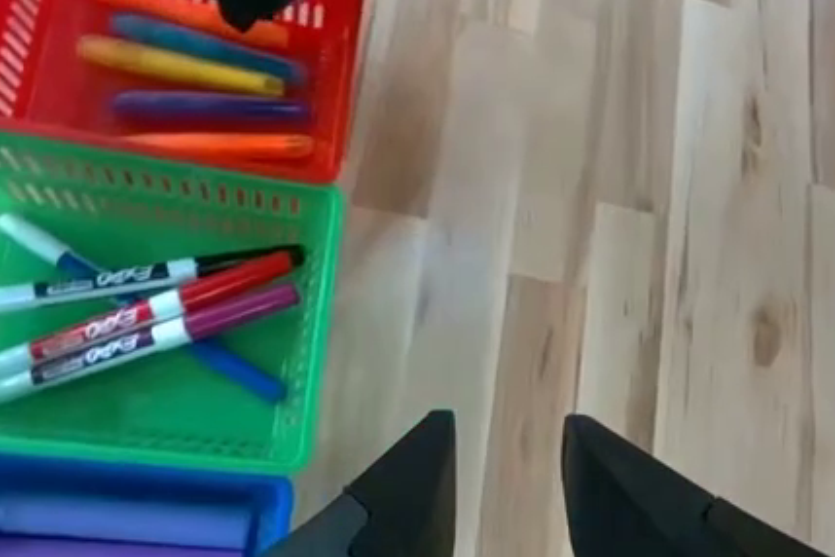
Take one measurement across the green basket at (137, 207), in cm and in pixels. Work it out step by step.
Actual span ~ 11.1 cm
Opposite edges: (67, 456), (106, 151)
Span in pixels = sqrt((106 - 67)**2 + (456 - 151)**2) = 307 px
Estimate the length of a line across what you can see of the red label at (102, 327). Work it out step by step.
Actual span ~ 4.8 cm
Opposite edges: (31, 353), (150, 310)
Span in pixels = sqrt((150 - 31)**2 + (353 - 310)**2) = 127 px
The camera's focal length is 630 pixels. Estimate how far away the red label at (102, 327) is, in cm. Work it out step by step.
Depth = focal length * actual span / span in pixels = 630 * 4.8 / 127 = 23.8 cm
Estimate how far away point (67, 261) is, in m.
0.260
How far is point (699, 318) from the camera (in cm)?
34.4
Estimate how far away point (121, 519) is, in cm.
24.4
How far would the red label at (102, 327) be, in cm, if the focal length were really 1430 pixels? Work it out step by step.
Depth = focal length * actual span / span in pixels = 1430 * 4.8 / 127 = 54.0 cm
